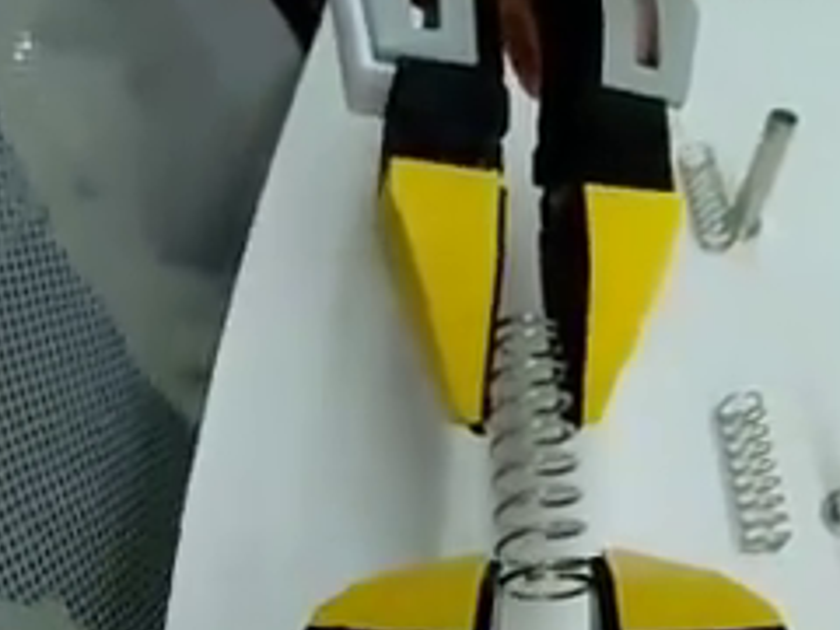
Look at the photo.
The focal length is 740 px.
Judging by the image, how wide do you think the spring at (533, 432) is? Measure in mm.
15 mm

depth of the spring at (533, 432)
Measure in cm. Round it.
13 cm

